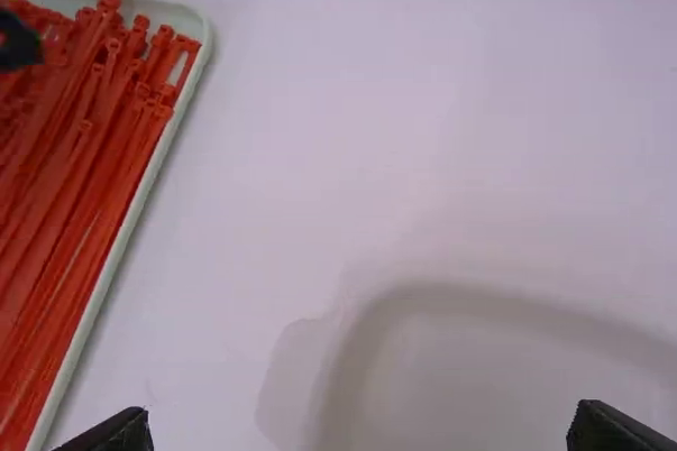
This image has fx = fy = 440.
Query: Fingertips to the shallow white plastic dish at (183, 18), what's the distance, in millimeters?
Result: Roughly 329 mm
